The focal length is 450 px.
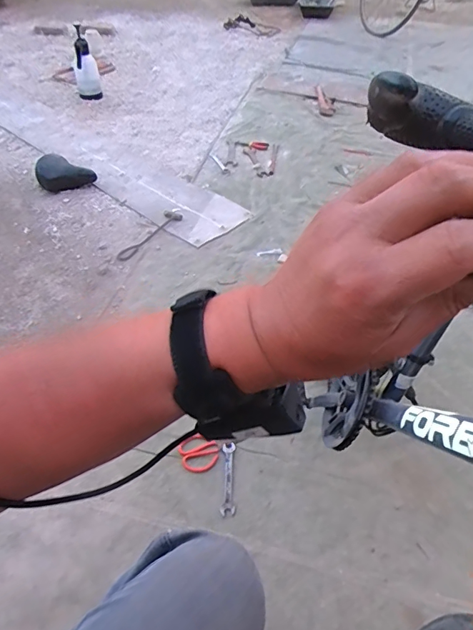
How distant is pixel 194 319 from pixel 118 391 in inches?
2.37

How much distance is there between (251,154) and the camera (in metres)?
1.942

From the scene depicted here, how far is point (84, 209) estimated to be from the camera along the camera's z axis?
1787 mm

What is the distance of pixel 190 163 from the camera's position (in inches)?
79.05

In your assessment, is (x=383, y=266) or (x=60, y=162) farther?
(x=60, y=162)

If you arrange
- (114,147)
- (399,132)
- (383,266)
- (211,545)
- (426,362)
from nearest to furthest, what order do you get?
(383,266) < (399,132) < (211,545) < (426,362) < (114,147)

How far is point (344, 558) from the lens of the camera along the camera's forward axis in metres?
0.879

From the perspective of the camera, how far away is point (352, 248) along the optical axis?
19.7 centimetres

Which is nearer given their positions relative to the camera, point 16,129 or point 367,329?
point 367,329

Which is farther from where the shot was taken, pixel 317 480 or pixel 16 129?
pixel 16 129

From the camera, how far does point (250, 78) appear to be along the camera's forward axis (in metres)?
2.532

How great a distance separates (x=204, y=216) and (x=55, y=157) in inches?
28.07

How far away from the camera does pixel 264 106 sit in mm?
2256

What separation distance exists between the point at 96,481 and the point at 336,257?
92.1 centimetres

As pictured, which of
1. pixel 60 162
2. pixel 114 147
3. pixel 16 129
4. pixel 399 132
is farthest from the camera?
pixel 16 129

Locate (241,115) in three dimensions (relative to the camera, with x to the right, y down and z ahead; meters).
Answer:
(0.026, -0.979, 2.195)

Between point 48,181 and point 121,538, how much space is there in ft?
4.759

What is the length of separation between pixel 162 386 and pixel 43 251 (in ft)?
4.971

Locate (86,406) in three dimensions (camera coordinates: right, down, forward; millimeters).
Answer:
(-88, 53, 263)

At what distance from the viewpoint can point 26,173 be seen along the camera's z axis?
2050 millimetres

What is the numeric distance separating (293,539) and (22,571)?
52.7 cm

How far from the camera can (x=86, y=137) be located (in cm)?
218.8

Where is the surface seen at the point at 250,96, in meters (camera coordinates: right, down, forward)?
(0.072, -1.133, 2.323)
